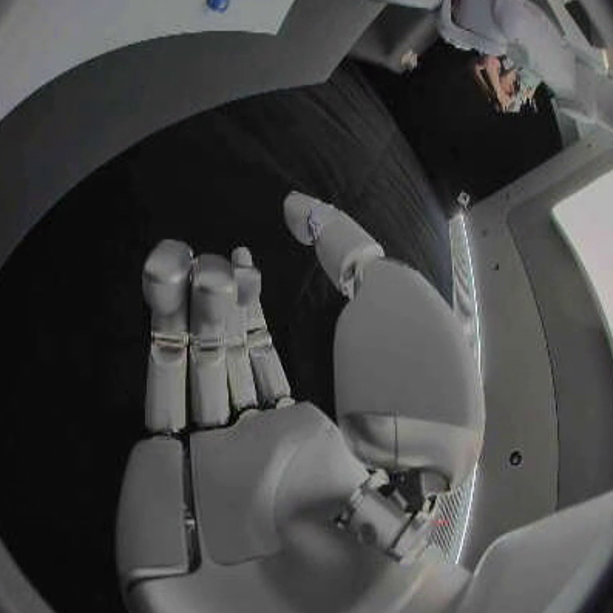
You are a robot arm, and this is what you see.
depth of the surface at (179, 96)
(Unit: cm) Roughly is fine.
~20 cm
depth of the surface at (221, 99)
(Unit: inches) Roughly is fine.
~11 in
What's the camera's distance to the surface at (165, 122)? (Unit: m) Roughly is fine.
~0.22 m
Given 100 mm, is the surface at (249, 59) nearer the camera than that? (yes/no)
no
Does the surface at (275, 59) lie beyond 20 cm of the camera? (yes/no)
yes
